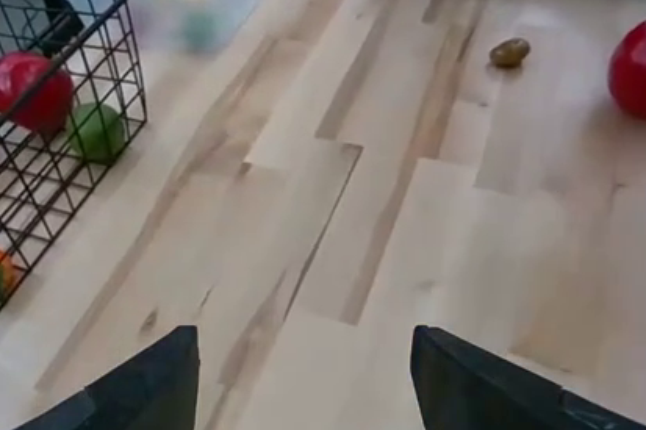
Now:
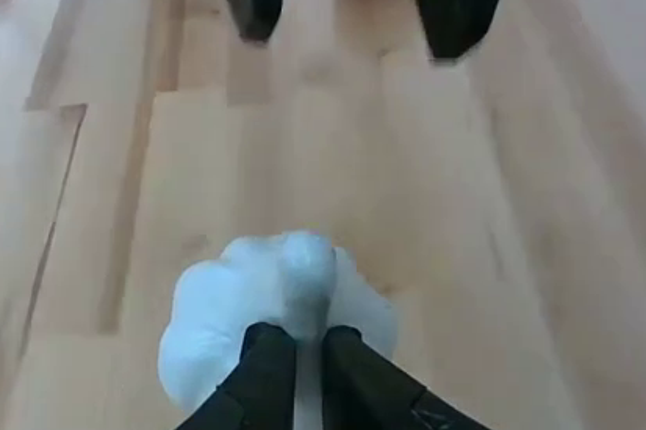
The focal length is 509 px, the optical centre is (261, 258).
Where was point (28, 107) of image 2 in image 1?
[318, 134]
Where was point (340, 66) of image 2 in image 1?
[578, 184]
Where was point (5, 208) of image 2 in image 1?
[289, 207]
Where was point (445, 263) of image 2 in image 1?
[622, 370]
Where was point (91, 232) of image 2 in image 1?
[350, 247]
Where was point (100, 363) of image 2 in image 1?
[341, 341]
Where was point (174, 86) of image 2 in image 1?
[435, 156]
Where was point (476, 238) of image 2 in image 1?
out of view
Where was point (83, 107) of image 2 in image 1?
[360, 148]
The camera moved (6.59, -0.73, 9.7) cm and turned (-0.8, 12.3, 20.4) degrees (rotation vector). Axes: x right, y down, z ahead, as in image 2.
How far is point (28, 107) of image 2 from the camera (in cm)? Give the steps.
Match in image 1: (318, 134)
Lens distortion: small
Corrected for the turn = (318, 134) rotated by (0.8, -12.3, -20.4) degrees = (162, 133)
Shift in x = 162 - 28 = 134 px
Pixels from centre = 162 - 261 = -99 px
Depth = (focal length * move right - pixels from centre * move ahead) / shift = (509 * 6.59 - (-99) * 9.7) / 134 = (3354.31 - (-960.3)) / 134 = 4314.61 / 134 = 32.2 cm
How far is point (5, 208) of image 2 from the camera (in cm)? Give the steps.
Match in image 1: (289, 207)
Lens distortion: small
Corrected for the turn = (289, 207) rotated by (0.8, -12.3, -20.4) degrees = (160, 212)
Shift in x = 160 - 5 = 155 px
Pixels from centre = 160 - 261 = -101 px
Depth = (focal length * move right - pixels from centre * move ahead) / shift = (509 * 6.59 - (-101) * 9.7) / 155 = (3354.31 - (-979.7)) / 155 = 4334.01 / 155 = 28.0 cm
